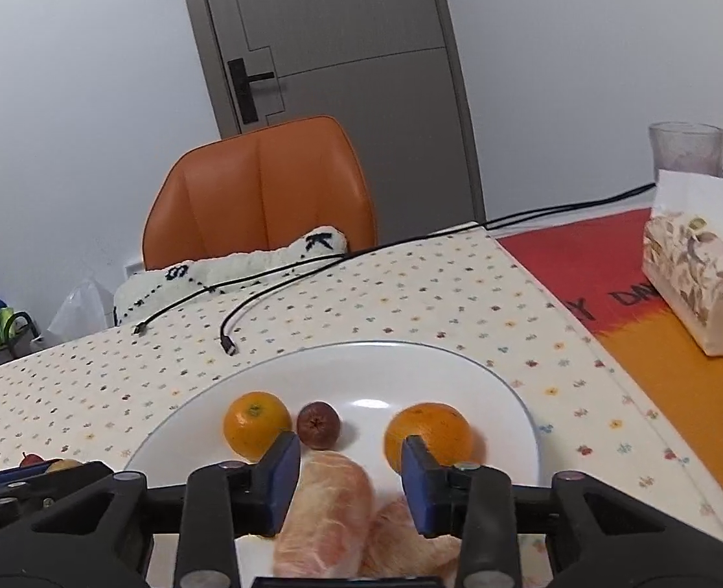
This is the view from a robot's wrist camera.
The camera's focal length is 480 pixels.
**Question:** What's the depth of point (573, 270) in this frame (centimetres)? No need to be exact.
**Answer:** 42 cm

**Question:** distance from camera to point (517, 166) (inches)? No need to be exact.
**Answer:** 57 in

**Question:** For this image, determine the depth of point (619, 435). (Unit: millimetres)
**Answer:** 221 mm

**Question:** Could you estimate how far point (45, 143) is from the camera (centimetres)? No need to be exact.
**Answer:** 147 cm

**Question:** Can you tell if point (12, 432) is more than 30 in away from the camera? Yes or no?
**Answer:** no

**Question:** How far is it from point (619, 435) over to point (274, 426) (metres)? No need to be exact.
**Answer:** 0.19 m

